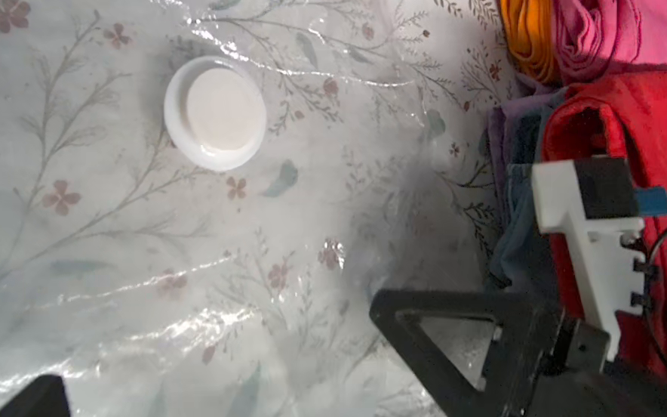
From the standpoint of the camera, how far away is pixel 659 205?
269 millimetres

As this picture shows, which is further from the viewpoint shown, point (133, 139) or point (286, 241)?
point (286, 241)

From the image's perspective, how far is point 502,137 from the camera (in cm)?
39.3

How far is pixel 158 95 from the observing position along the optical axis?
242 millimetres

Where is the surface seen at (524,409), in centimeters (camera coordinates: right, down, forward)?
(7.6, 7.3, 22.5)

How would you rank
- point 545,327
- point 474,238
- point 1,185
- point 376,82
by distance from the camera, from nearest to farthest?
point 1,185, point 545,327, point 376,82, point 474,238

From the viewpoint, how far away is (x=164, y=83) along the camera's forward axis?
244 mm

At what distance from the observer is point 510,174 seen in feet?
1.208

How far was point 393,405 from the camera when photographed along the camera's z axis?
0.319 meters

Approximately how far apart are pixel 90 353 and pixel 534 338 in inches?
7.29

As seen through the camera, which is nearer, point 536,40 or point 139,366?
point 139,366

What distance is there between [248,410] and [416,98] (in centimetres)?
20.9

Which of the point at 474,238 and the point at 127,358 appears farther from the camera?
the point at 474,238

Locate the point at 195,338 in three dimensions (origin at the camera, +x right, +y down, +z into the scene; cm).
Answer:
(-6.6, 5.4, 25.0)

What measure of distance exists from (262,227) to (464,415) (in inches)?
4.86

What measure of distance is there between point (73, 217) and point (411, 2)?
0.263 m

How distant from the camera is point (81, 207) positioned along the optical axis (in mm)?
221

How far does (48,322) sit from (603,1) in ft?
1.304

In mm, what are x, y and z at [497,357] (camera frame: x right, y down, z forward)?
(68, 56, 229)

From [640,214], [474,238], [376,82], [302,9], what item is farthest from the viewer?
[474,238]

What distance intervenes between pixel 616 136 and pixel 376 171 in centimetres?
13.7

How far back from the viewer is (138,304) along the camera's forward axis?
0.769 ft

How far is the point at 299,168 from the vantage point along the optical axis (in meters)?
0.290
